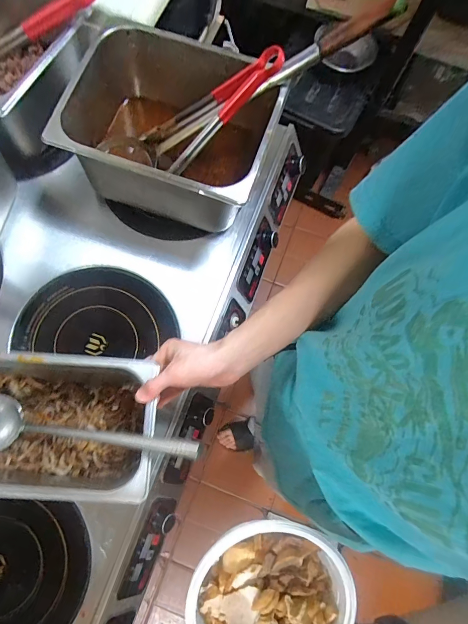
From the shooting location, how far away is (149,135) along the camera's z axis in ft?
2.28

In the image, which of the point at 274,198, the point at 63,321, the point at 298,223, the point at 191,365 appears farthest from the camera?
the point at 298,223

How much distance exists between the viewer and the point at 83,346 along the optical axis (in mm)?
597

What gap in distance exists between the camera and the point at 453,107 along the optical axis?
0.31 meters

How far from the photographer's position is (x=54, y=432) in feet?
1.44

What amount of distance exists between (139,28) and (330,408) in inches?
27.01

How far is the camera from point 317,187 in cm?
168.7

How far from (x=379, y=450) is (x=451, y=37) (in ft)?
5.43

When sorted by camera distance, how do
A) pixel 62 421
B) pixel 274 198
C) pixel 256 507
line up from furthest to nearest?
pixel 256 507 → pixel 274 198 → pixel 62 421

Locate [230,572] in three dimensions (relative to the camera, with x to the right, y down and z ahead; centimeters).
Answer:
(-0.4, 27.2, 33.6)

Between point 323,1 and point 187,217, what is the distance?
1407 mm

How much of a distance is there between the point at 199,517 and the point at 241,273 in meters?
1.07

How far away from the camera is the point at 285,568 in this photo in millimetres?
344

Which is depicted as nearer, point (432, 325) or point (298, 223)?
point (432, 325)

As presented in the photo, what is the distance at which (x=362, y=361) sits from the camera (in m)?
0.32

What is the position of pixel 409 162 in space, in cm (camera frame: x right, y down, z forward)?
(14.9, -12.5, 34.5)

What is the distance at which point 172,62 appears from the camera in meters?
0.68

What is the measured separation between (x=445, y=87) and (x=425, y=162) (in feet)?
6.03

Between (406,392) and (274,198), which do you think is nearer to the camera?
(406,392)

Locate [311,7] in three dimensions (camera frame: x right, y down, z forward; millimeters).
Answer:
(287, -1168, 1609)

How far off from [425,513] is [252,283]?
51.2 centimetres

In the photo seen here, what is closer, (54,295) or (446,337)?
(446,337)

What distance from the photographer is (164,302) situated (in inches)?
25.00
